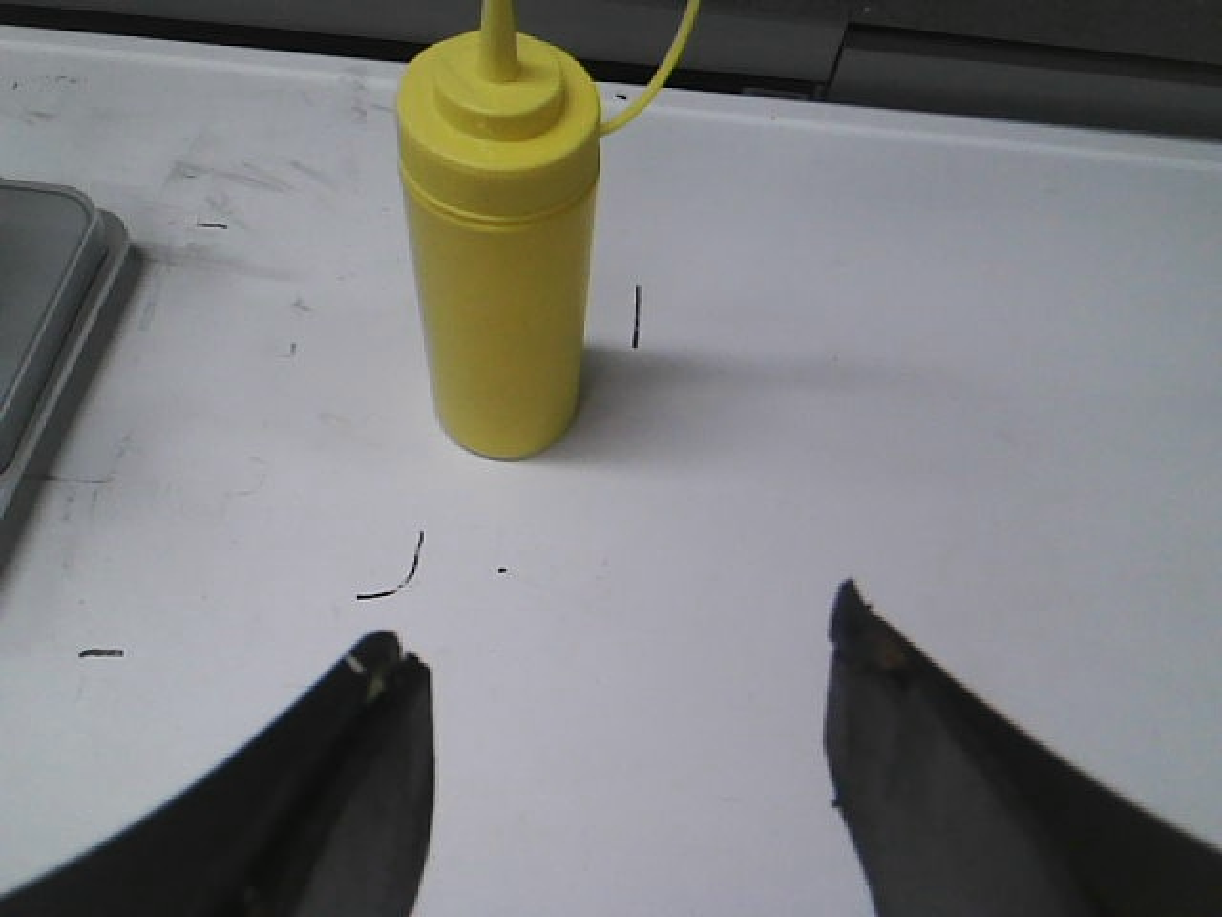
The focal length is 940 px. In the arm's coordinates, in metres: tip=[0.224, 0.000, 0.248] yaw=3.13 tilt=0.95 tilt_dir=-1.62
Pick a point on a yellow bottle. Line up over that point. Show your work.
Yellow bottle: pixel (499, 109)
Going straight down, the gripper lands: below the image
Error right in the image ~ -0.029 m
Error up in the image ~ 0.185 m
Image right, in the arm's axes = (cos(yaw), sin(yaw)) = (cos(3.13), sin(3.13)) = (-1.000, 0.012)
Image up, in the arm's axes = (-sin(yaw), cos(yaw)) = (-0.012, -1.000)
Move = error right * image right + error up * image up = -0.029 * (-1.000, 0.012) + 0.185 * (-0.012, -1.000) = (0.027, -0.185) m
Target = tip + move = (0.224, 0.000) + (0.027, -0.185) = (0.251, -0.185) m
Distance to move = sqrt(0.027**2 + (-0.185)**2) = 0.187 m
Lined up already (within 0.02 m)? 0.187 >= 0.02, so no
